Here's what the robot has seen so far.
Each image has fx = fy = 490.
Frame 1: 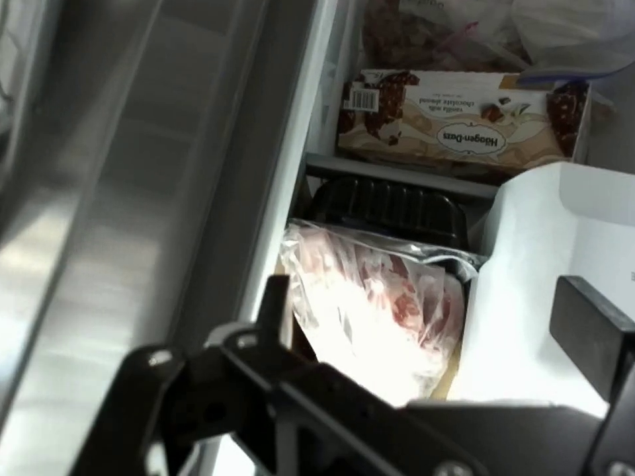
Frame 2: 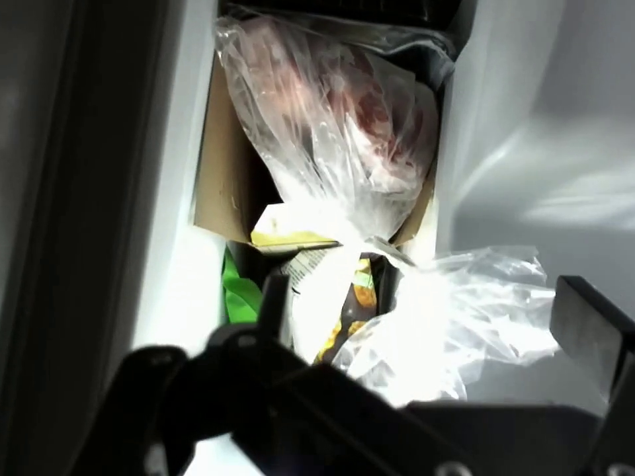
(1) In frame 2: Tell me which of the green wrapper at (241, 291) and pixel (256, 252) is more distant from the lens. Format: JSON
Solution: {"result": "pixel (256, 252)"}
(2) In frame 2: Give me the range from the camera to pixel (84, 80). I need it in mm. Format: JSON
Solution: {"result_mm": 172}
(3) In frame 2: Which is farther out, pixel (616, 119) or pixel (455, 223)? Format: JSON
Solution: {"result": "pixel (455, 223)"}
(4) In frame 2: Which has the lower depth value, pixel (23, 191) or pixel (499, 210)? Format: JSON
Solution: {"result": "pixel (23, 191)"}
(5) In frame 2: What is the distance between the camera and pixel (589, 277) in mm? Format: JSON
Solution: {"result_mm": 277}
